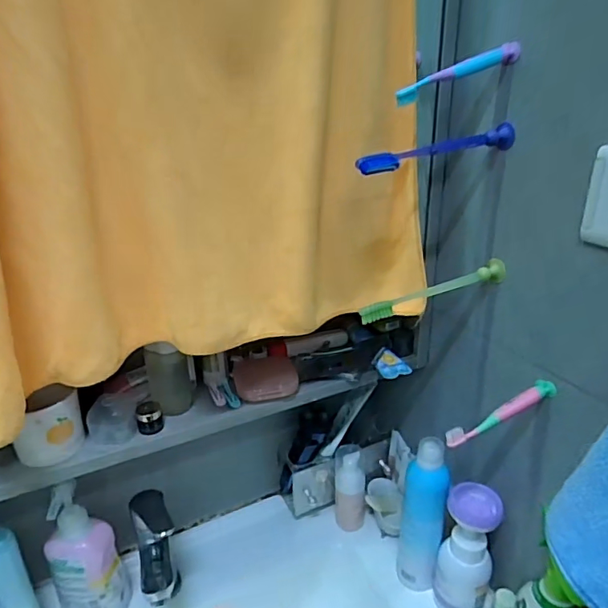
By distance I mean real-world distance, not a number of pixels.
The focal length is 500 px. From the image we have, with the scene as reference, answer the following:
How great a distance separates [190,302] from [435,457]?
1.233ft

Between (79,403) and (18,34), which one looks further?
(79,403)

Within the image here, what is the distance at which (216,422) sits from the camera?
1.960 ft

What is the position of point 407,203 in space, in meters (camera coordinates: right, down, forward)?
(0.116, -0.114, 0.561)

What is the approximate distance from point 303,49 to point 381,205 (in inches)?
7.22

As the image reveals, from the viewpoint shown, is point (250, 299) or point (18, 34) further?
point (250, 299)

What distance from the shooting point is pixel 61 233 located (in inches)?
16.28

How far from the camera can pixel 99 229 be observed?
0.443 m

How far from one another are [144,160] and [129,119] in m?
0.035

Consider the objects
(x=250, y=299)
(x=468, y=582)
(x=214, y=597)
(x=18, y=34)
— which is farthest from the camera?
(x=214, y=597)

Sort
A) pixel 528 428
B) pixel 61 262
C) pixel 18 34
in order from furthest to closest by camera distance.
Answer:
pixel 528 428
pixel 61 262
pixel 18 34

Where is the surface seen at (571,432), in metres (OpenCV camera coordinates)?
(0.284, 0.136, 0.528)

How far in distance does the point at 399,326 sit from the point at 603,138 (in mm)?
350

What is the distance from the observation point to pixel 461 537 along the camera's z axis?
64.3 centimetres

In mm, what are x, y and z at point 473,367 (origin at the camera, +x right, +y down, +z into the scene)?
(221, 83, 648)

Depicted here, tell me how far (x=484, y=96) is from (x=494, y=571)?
59.5 centimetres

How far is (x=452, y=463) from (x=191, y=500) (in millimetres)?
407

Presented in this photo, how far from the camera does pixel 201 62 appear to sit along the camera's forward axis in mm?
429

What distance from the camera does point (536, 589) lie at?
21.15 inches

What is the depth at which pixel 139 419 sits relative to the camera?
56.6 centimetres

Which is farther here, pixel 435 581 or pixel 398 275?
pixel 435 581

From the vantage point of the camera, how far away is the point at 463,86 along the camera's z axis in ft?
1.852

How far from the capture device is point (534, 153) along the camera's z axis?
0.505 metres
